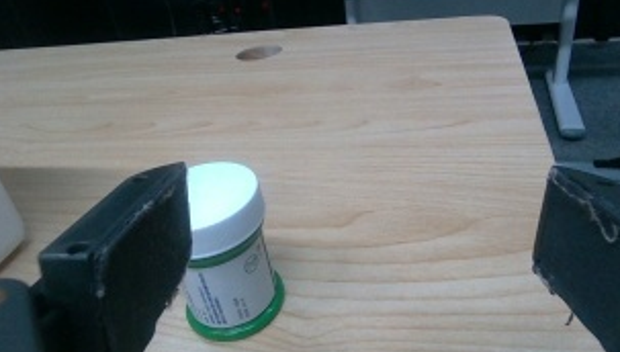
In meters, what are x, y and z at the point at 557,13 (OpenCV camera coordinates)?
(0.873, -0.574, 1.533)

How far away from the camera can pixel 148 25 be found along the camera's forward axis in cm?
212.0

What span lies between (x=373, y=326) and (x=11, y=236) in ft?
0.617

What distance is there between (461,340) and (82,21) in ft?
7.454

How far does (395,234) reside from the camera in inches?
8.04

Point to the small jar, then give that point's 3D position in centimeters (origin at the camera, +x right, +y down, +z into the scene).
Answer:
(228,252), at (-2.7, 2.5, 14.6)

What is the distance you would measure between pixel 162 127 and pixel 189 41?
0.243 meters

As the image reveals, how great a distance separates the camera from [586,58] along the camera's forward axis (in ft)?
6.292

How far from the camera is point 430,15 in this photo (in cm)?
163.3

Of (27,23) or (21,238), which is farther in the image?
(27,23)

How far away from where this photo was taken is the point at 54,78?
495 millimetres

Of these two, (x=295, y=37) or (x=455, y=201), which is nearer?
(x=455, y=201)

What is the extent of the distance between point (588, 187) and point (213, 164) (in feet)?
0.412

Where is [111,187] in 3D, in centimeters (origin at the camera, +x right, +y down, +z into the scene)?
(-12.2, 0.7, 27.7)

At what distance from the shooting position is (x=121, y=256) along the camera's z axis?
0.222ft

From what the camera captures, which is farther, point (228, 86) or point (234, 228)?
point (228, 86)

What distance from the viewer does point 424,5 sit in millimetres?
1621

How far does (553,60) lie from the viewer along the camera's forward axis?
1.925 m
